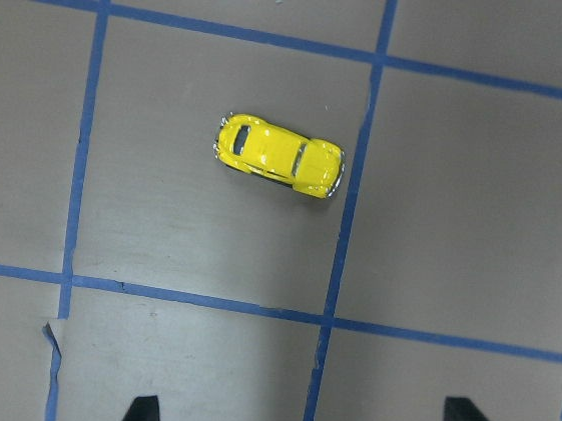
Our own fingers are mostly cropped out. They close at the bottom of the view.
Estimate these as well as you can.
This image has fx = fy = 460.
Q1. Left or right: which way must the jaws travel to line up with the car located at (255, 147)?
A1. Left.

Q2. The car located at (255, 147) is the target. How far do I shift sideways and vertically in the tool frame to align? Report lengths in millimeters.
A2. Left: 21 millimeters and up: 114 millimeters.

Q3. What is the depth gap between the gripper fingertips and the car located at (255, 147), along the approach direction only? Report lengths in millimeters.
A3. ~290 millimeters.

